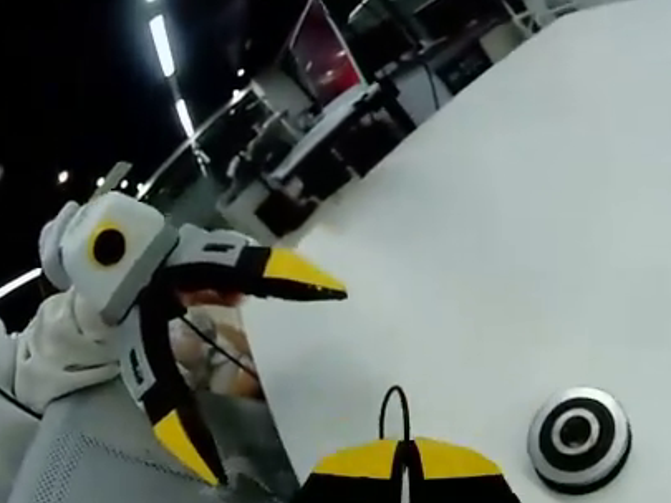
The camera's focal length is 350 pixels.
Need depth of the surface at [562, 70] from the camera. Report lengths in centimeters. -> 40.3
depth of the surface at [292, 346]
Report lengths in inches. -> 13.7
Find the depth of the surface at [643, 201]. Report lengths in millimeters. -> 159
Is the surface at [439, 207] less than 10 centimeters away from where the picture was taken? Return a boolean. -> false
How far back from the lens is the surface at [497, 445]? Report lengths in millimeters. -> 133
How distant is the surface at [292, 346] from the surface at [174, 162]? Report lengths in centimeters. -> 489.9
